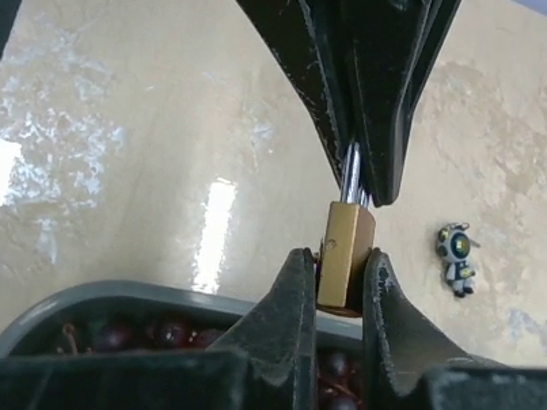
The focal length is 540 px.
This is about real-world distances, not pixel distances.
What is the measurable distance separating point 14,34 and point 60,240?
0.472 ft

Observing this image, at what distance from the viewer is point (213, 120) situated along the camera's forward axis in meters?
0.402

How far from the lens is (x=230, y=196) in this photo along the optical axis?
0.390 meters

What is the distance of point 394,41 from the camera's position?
0.359ft

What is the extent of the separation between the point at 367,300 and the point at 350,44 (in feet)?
0.182

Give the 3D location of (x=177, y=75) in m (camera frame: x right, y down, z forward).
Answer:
(-0.070, -0.095, 0.403)

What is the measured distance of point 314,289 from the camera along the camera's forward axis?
0.117 metres

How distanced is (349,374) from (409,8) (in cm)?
28.4

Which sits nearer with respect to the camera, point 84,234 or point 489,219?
point 84,234

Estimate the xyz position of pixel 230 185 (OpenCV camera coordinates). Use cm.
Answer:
(-3.0, -1.4, 39.2)

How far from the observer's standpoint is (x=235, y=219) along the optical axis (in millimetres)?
386

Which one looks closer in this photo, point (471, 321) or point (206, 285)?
point (206, 285)

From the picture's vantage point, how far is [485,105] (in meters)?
0.490

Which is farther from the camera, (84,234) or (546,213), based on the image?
(546,213)

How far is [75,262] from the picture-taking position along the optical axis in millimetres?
348

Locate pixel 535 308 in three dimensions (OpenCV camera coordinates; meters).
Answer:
(0.229, 0.092, 0.443)

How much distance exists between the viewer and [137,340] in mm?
304

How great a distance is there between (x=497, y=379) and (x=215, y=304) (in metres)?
0.277

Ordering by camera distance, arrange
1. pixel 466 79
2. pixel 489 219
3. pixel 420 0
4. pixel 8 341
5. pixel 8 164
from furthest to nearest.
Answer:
pixel 466 79 > pixel 489 219 > pixel 8 164 > pixel 8 341 > pixel 420 0

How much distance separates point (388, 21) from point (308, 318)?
6.1 cm

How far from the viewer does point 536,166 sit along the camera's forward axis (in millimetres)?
489

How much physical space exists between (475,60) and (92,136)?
35.6 cm

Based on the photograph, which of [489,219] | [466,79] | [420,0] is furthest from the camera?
[466,79]
